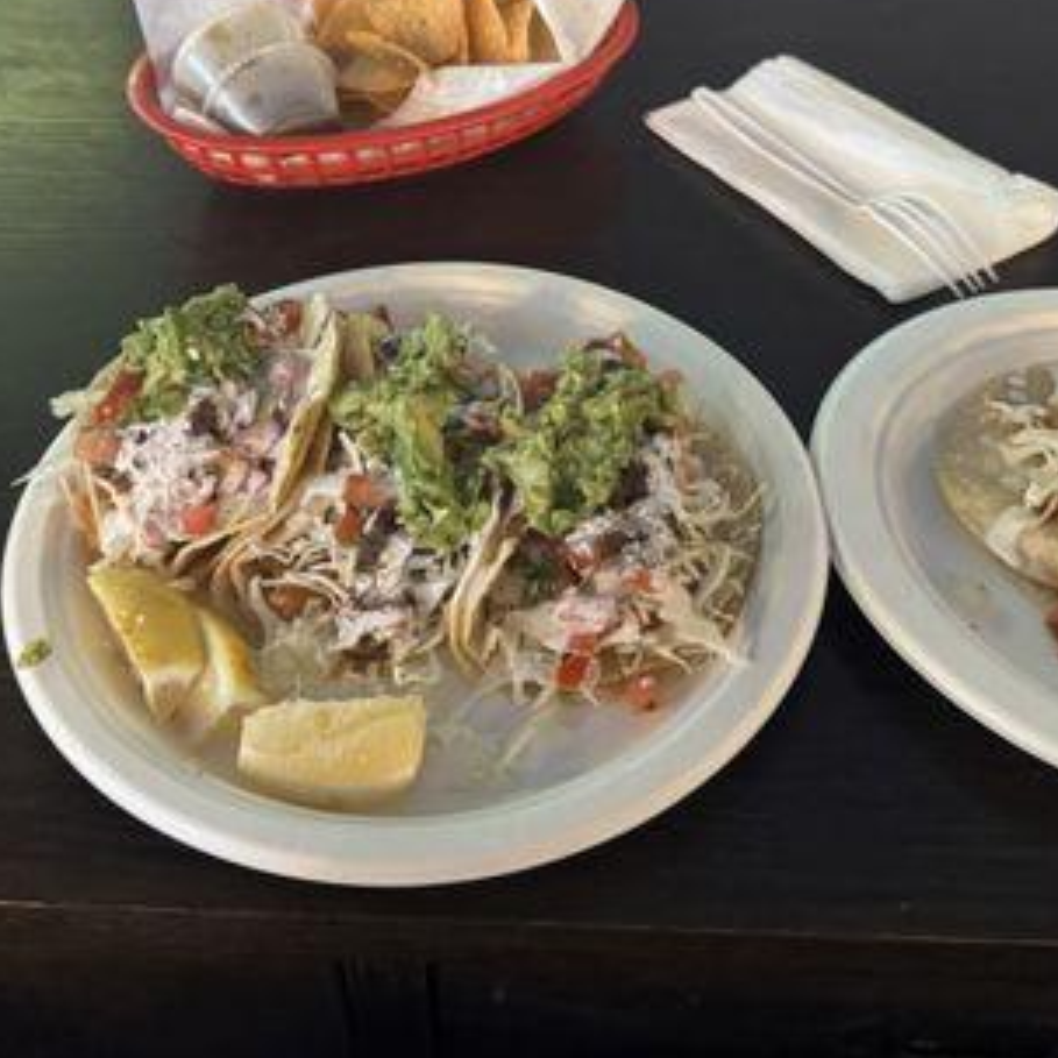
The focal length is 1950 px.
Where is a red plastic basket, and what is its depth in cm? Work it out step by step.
Location: (382, 141)
Endpoints: (183, 158), (633, 43)
Size in the image = sqrt((633 - 183)**2 + (158 - 43)**2) = 464 px
True size ~ 20.1 cm
Depth = focal length * true size / size in the image = 1950 * 20.1 / 464 = 84.5 cm
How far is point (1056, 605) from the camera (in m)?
0.67
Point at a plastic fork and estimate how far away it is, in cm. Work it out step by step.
Location: (839, 193)
Endpoints: (693, 92), (979, 288)
Size in the image = sqrt((979 - 693)**2 + (288 - 92)**2) = 347 px
True size ~ 14.5 cm
Depth = focal length * true size / size in the image = 1950 * 14.5 / 347 = 81.5 cm
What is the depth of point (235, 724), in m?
0.63
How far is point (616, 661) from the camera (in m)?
0.64
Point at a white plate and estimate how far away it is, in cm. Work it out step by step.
Location: (448, 804)
Endpoints: (78, 769), (818, 511)
Size in the image = sqrt((818 - 78)**2 + (769 - 511)**2) = 784 px
True size ~ 24.9 cm
Depth = focal length * true size / size in the image = 1950 * 24.9 / 784 = 61.9 cm
